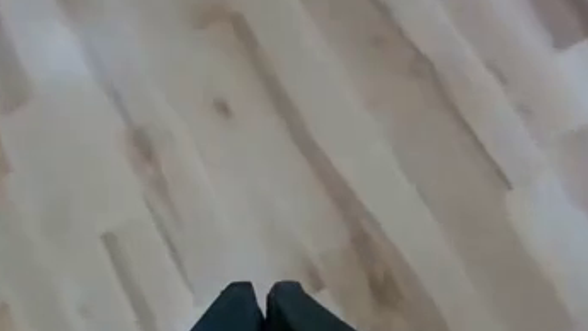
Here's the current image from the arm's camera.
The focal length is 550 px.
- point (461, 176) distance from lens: 40.9cm.
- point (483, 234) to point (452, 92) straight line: 10.5cm.
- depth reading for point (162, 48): 44.1cm.
